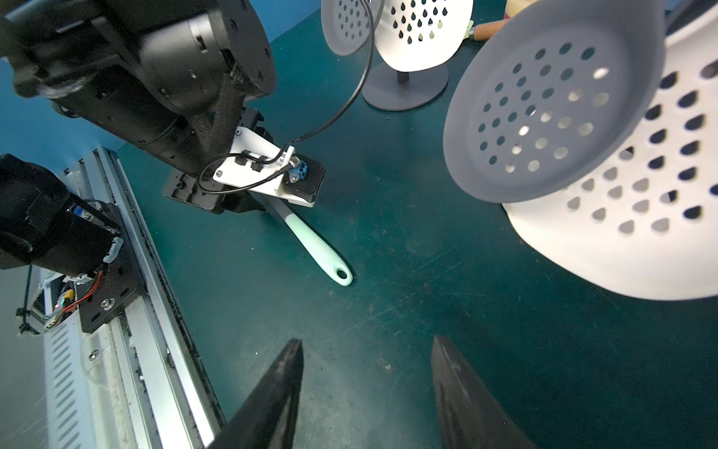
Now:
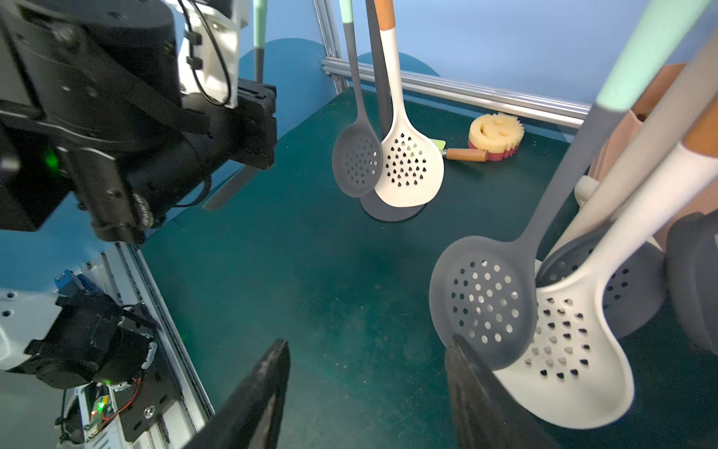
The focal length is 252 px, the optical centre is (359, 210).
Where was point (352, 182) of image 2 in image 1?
[347, 39]
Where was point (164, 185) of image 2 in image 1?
moved
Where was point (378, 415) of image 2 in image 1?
[369, 312]
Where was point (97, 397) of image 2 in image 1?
[63, 292]
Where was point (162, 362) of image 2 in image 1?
[127, 257]
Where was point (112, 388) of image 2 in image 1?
[75, 282]
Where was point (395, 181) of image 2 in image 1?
[404, 35]
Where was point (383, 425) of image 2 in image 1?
[375, 323]
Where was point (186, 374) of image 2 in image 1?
[154, 272]
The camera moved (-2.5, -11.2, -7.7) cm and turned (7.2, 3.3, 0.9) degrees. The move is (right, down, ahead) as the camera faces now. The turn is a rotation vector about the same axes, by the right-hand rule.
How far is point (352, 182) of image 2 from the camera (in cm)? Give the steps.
Match in image 1: (347, 39)
Lens distortion: small, but non-square pixels can throw off triangulation
Depth ~ 39.0 cm
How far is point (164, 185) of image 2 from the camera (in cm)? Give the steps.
Match in image 1: it moved, so can't triangulate
Depth ~ 15.7 cm
